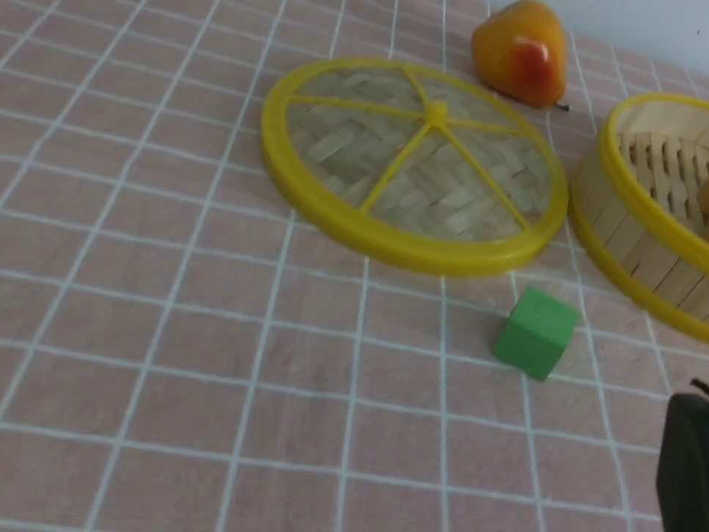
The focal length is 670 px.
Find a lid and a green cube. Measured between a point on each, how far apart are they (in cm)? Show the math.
Lid: pixel (415, 168), depth ~ 43.6 cm
Green cube: pixel (530, 346), depth ~ 37.1 cm
Offset in the image plane ~ 12.8 cm
Depth offset = 43.6 - 37.1 = 6.5 cm
Straight-line distance = sqrt(offset in the image plane**2 + depth offset**2) = sqrt(12.8**2 + 6.5**2) = 14.4 cm
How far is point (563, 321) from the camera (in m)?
0.38
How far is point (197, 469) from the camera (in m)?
0.29
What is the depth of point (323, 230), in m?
0.41
